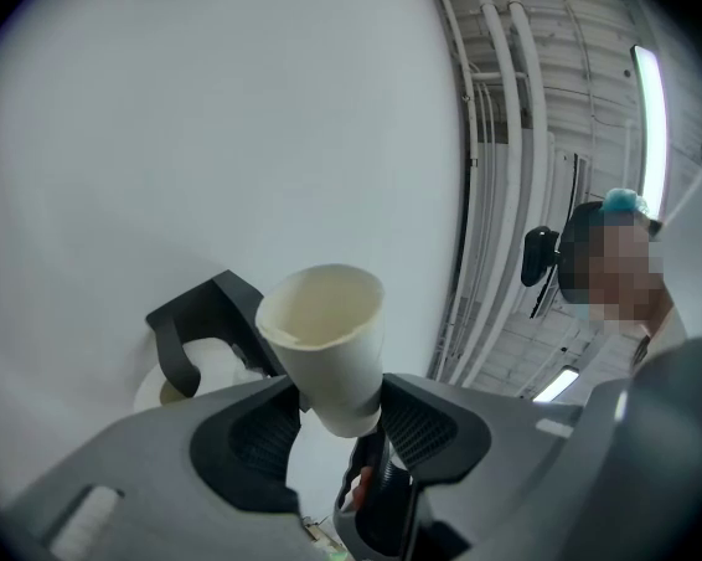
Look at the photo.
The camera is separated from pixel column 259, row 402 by 5.8 centimeters.
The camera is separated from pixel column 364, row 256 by 39.7 centimeters.
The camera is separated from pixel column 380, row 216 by 41.4 centimeters.
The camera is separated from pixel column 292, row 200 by 23.2 centimeters.
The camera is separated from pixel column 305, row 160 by 23.3 centimeters.
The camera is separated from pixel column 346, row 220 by 32.8 centimeters.
